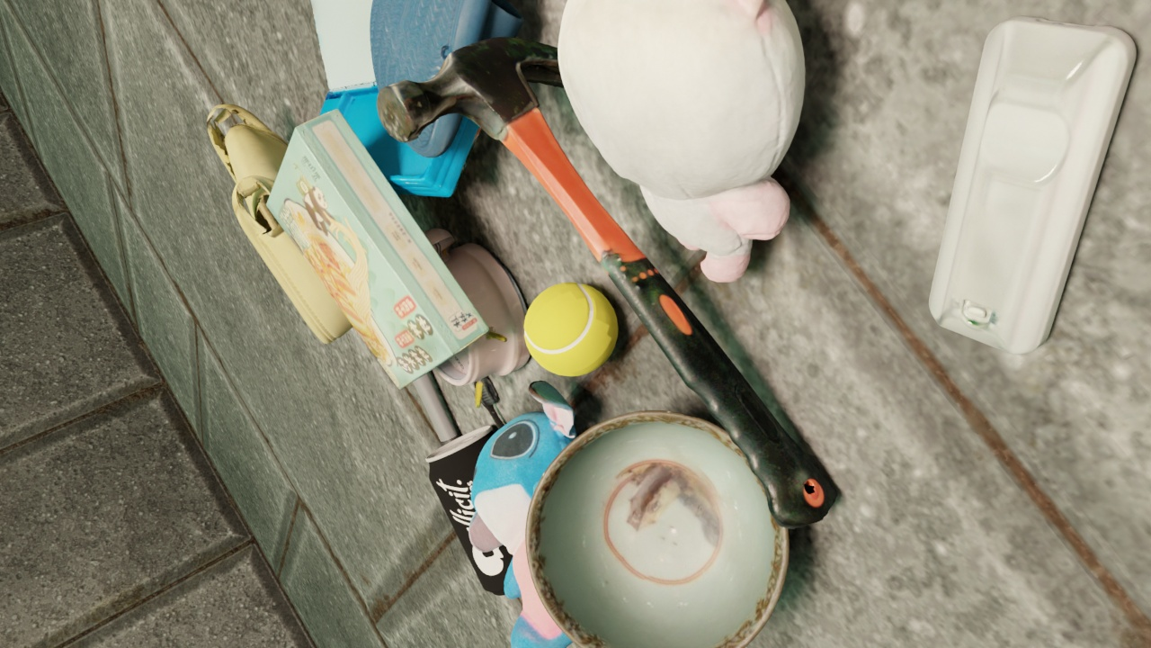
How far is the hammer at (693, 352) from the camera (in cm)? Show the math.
Edge pixels: (406, 80), (832, 507)
Physical span across the view ≈ 34.3 cm
Span in pixels = √((832 - 406)² + (507 - 80)²) = 603 px
Focal length ≈ 830 px
Depth = focal length × physical span / span in pixels = 830 × 34.3 / 603 = 47.2 cm
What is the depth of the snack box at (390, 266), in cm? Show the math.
Edge pixels: (294, 129), (452, 356)
Physical span across the view ≈ 21.5 cm
Span in pixels = √((452 - 294)² + (356 - 129)²) = 277 px
Depth = focal length × physical span / span in pixels = 830 × 21.5 / 277 = 64.4 cm
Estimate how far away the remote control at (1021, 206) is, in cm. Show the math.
Edge pixels: (1073, 25), (977, 341)
Physical span across the view ≈ 13.1 cm
Span in pixels = √((1073 - 977)² + (341 - 25)²) = 330 px
Depth = focal length × physical span / span in pixels = 830 × 13.1 / 330 = 32.9 cm
